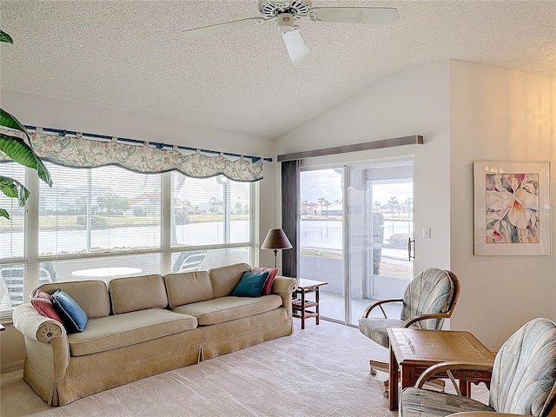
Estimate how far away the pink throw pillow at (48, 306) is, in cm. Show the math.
Opposite edges: (31, 304), (62, 320)
Actual size ≈ 27.9 cm
Size in the image = √((62 − 31)² + (320 − 304)²) = 35 px
Focal length ≈ 390 px
Distance from the camera = focal length × actual size / size in the image = 390 × 27.9 / 35 = 310.9 cm
